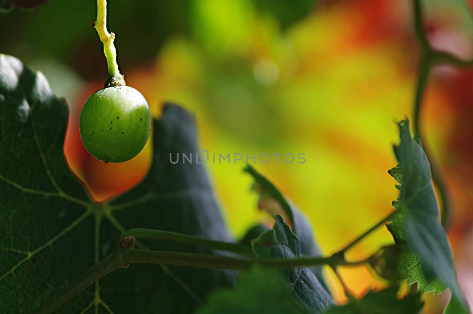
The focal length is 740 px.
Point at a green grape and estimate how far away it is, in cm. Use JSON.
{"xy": [115, 124], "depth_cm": 14.2}
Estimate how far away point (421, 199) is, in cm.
13.4
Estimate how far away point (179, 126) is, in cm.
21.1
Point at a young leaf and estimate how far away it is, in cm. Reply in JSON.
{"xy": [420, 220], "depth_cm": 13.1}
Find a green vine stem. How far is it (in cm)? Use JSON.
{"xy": [187, 240], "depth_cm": 14.9}
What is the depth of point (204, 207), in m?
0.207
